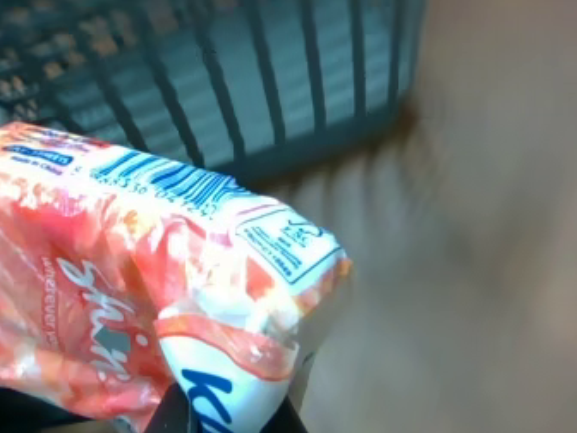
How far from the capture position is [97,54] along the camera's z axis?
0.34 meters

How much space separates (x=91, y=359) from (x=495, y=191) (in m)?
0.39

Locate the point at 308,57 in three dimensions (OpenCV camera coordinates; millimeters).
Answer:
(13, -118, 413)

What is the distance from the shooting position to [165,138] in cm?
41.5

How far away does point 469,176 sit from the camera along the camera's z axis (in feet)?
1.49

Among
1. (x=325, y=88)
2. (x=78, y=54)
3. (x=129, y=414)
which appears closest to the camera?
(x=129, y=414)

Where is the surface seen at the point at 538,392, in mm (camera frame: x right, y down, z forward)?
(149, 106, 354)

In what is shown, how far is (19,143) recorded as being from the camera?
0.11 metres

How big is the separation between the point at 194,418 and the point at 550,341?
344 millimetres

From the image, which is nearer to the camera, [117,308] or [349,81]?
[117,308]

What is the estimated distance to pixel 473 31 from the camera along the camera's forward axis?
0.55 meters

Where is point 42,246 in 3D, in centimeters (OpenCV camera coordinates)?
(-4.7, 0.6, 10.1)

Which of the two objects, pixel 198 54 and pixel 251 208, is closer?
pixel 251 208

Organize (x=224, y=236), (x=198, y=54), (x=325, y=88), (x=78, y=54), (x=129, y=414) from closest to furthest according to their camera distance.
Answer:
(x=224, y=236), (x=129, y=414), (x=78, y=54), (x=198, y=54), (x=325, y=88)

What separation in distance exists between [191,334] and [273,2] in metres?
0.32

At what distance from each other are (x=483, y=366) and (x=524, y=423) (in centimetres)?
3.9

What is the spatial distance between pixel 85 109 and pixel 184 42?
82mm

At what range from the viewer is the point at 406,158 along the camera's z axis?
475 millimetres

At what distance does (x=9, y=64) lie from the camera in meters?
0.32

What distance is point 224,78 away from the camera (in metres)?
0.39

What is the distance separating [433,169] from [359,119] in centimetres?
7.8

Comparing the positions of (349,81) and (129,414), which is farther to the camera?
(349,81)

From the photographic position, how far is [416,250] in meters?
0.42
